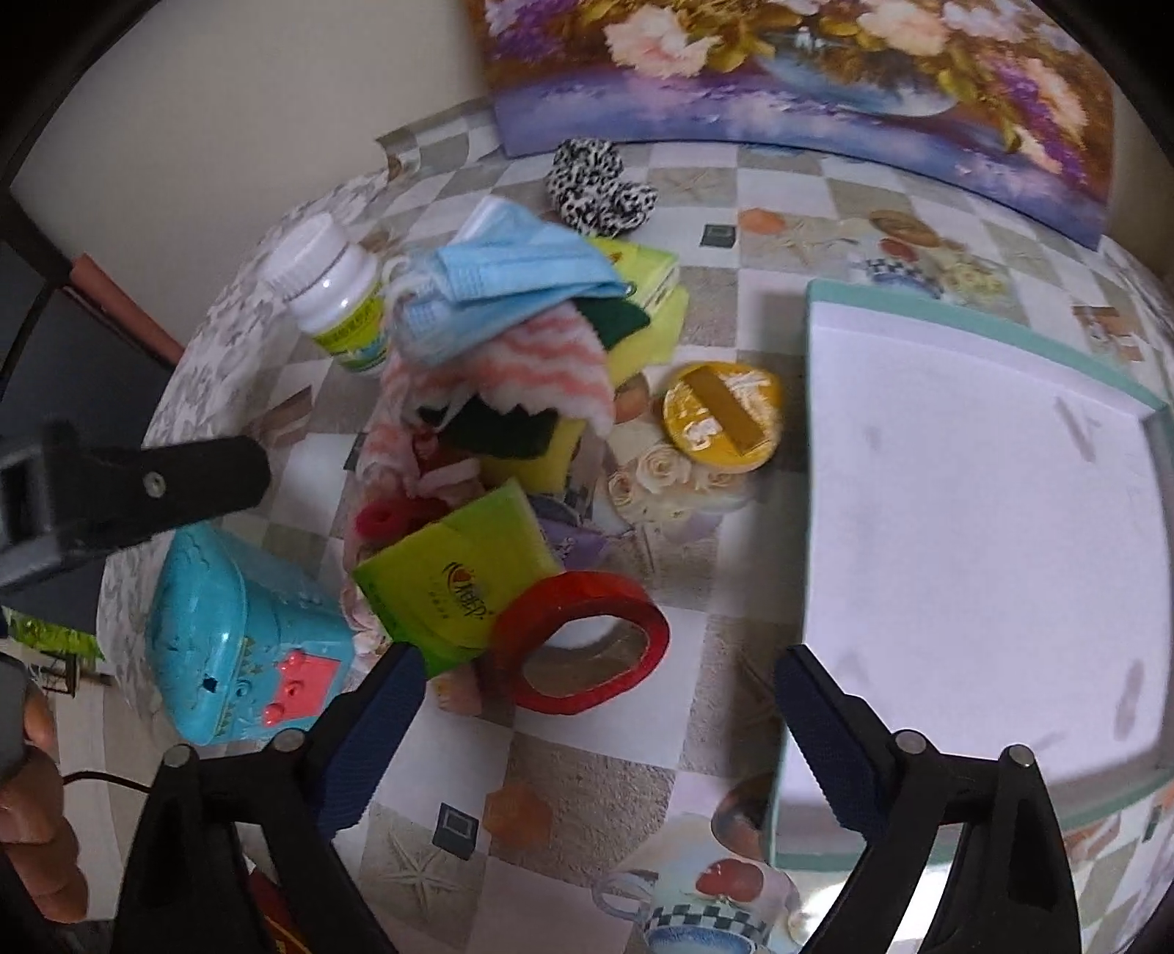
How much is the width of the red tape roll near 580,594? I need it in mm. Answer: 53 mm, roughly.
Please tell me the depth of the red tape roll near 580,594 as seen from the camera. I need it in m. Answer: Looks like 0.131 m.
